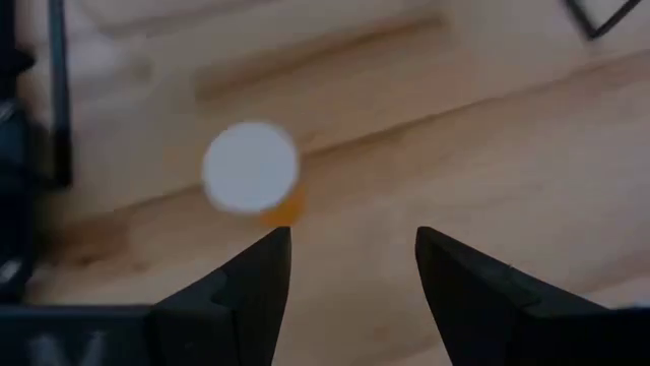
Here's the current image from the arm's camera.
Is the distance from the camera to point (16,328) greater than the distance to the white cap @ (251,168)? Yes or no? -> No.
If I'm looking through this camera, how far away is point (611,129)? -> 229 mm.
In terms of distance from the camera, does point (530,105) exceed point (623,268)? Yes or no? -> Yes.
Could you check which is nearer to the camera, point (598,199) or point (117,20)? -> Point (598,199).
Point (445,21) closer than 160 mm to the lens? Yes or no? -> No.
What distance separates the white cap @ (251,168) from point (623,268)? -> 231 mm.
